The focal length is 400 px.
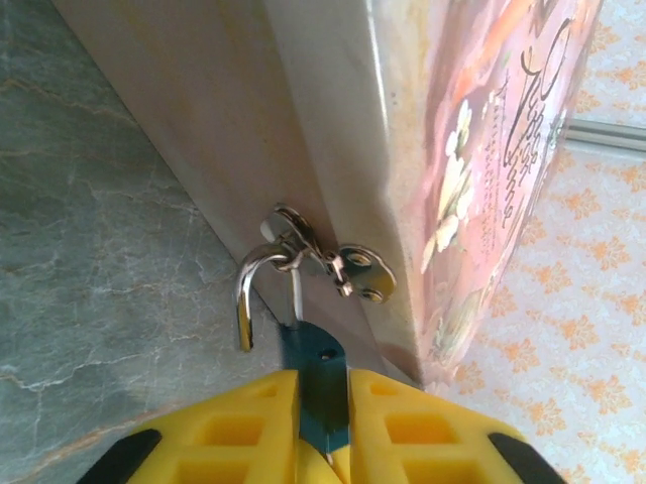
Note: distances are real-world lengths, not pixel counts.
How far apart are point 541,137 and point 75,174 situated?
0.159 meters

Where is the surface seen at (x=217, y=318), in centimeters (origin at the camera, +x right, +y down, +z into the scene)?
(-4.3, 3.2, 16.8)

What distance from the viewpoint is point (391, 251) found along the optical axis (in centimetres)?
8.0

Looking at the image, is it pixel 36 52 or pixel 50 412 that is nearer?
pixel 36 52

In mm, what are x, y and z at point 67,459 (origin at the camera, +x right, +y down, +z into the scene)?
(-84, 73, 132)

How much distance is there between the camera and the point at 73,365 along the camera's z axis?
4.81 inches

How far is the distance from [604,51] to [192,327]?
26.60 inches

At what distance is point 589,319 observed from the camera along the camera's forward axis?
24.74 inches

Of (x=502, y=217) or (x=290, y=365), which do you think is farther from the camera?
(x=502, y=217)

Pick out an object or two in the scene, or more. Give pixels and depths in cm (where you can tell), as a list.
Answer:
- pink picture-printed tin box (485, 150): 9.9 cm
- metal hasp (353, 267)
- tiny blue-bodied metal padlock (315, 353): 9.2 cm

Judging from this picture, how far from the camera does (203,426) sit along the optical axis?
0.068 meters

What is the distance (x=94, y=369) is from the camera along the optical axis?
129mm

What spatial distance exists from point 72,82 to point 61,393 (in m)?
0.092

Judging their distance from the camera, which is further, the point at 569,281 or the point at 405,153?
the point at 569,281

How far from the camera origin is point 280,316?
7.26 inches

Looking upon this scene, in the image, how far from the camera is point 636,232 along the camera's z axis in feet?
2.095

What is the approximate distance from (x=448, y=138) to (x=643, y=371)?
0.711 m

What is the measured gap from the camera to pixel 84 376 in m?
0.127
